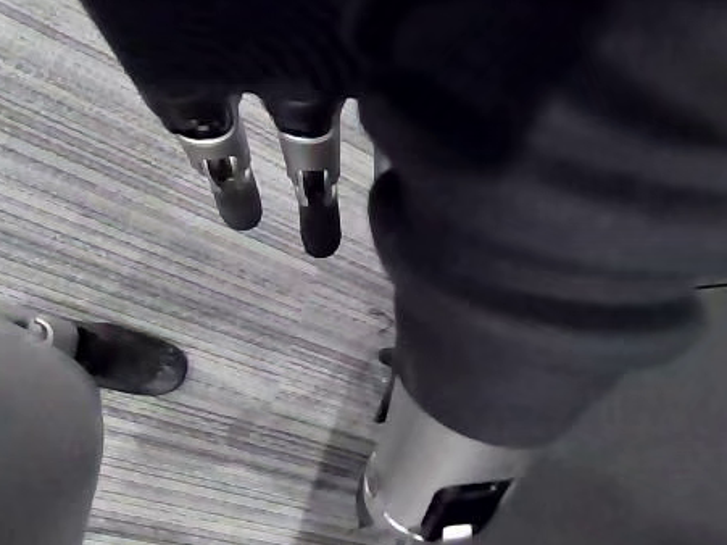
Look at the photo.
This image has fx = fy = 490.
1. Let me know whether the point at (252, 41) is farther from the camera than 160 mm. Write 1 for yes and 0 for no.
0
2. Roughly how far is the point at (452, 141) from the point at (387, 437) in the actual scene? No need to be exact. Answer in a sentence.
As the crow flies, the point at (452, 141) to the point at (387, 437) is 75 mm.
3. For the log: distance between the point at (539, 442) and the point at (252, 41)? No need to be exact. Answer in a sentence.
The point at (539, 442) and the point at (252, 41) sit about 89 mm from each other.
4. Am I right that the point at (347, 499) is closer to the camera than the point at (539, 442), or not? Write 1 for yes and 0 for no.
0
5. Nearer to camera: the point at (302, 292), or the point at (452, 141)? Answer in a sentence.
Of the two, the point at (302, 292) and the point at (452, 141), the one nearest the camera is the point at (452, 141).
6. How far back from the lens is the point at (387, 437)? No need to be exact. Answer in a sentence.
The z-distance from the camera to the point at (387, 437) is 115 mm.
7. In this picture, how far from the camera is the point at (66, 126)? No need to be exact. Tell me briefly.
The point at (66, 126) is at a depth of 560 mm.
